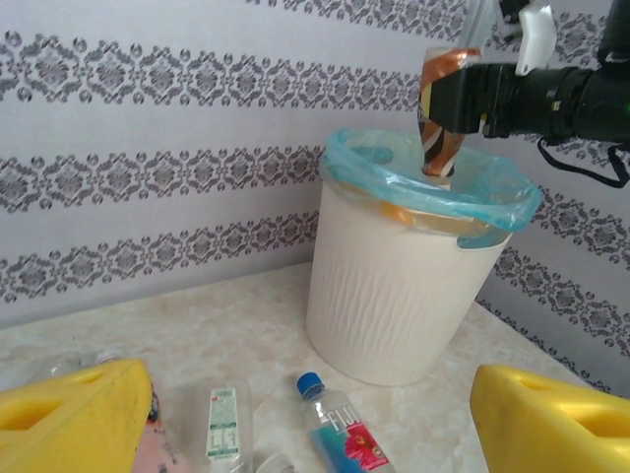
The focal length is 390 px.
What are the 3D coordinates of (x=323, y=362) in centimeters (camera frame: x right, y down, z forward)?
(2.2, 17.9, 56.8)

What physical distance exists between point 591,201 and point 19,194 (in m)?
0.841

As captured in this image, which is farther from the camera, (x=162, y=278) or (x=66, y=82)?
(x=162, y=278)

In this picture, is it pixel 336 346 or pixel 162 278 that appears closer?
pixel 336 346

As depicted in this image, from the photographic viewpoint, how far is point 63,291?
0.556 meters

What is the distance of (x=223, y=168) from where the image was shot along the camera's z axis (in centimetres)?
60.9

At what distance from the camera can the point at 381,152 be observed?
60.8 cm

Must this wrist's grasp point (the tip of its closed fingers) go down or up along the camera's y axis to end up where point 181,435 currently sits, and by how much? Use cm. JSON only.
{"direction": "down", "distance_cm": 18.9}

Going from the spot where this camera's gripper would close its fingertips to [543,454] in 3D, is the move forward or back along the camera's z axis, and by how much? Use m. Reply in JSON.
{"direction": "back", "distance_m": 0.026}

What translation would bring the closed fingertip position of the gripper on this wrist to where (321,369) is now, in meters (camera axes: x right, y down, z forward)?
(0.018, 0.152, 0.463)

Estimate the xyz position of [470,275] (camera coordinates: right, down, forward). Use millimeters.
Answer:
(184, 41, 440)

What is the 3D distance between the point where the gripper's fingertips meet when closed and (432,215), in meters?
0.321

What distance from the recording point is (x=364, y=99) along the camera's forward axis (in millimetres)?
696

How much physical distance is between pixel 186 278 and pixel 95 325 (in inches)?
6.24

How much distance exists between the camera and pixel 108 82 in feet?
1.524

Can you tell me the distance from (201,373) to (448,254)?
351mm

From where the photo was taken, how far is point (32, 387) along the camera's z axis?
74 mm

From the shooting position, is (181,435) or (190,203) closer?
(181,435)

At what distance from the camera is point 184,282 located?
2.198ft

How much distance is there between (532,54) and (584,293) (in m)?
0.506

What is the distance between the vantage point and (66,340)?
0.526 metres

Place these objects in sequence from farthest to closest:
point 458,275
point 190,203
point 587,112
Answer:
point 190,203, point 458,275, point 587,112

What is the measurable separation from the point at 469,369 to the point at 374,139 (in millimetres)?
386

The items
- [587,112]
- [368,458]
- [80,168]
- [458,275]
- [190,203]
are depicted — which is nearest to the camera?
[587,112]

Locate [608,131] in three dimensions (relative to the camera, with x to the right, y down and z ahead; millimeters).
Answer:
(234, -84, 298)

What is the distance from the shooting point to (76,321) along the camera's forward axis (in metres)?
0.557

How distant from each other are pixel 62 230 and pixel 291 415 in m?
0.390
